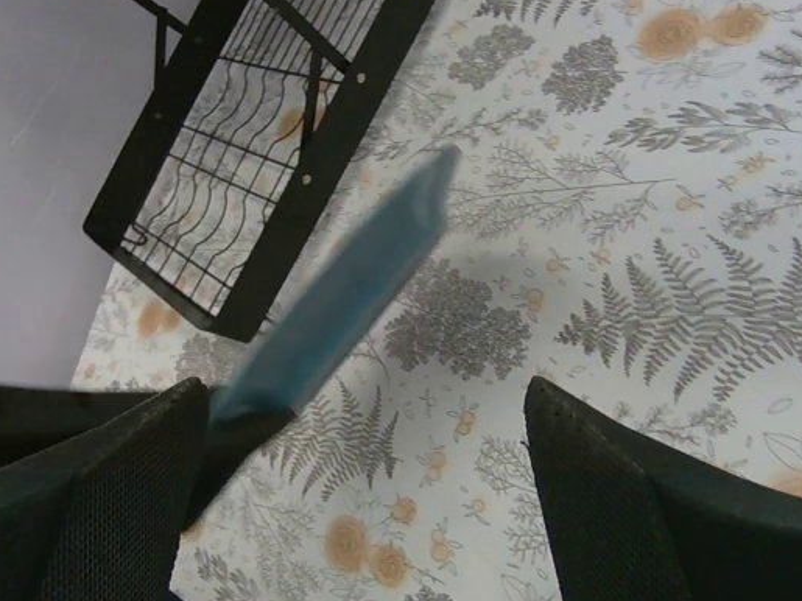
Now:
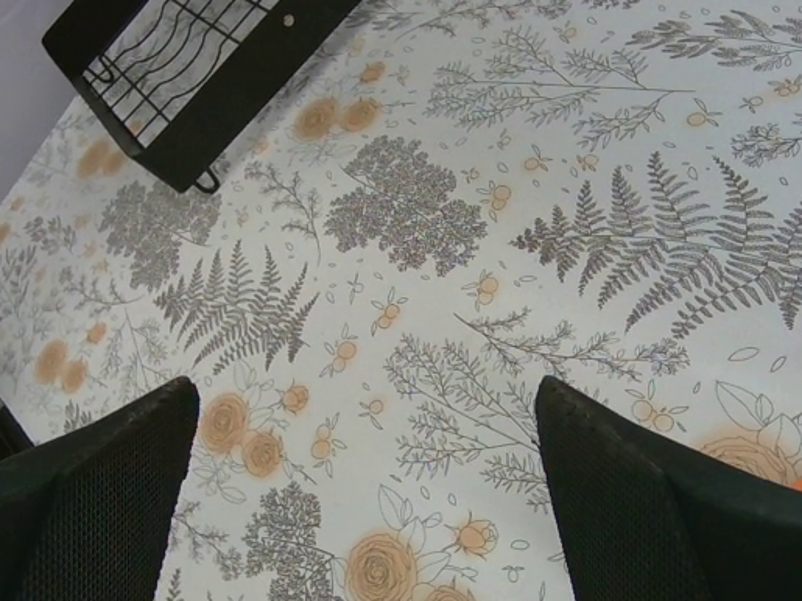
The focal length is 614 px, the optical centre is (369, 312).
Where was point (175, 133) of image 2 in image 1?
[235, 297]
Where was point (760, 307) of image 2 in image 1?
[783, 362]
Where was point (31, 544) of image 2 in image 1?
on the gripper
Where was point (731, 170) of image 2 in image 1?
[725, 245]
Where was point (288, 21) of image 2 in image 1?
[306, 179]
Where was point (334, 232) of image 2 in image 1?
[395, 354]
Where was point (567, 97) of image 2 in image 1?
[567, 199]
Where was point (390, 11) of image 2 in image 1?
[386, 142]
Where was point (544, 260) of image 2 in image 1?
[588, 351]
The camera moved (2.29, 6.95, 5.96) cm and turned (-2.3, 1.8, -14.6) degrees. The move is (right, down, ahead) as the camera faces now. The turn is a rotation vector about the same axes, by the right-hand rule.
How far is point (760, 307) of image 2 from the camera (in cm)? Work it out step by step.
Match in image 1: (783, 362)
Lens distortion: small
With the camera's turn undone = (783, 362) rotated by (2.3, -1.8, 14.6) degrees = (731, 434)
Shift in y = 434 − 307 = 127 px
Pixels from centre = 434 − 312 = 122 px
Depth = (focal length × move down − pixels from centre × move ahead) / shift = (614 × 6.95 − 122 × 5.96) / 127 = (4267.3 − 727.12) / 127 = 3540.18 / 127 = 27.9 cm
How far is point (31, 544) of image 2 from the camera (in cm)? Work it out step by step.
Match in image 1: it moves with the camera, so can't triangulate
Depth ≈ 7.8 cm
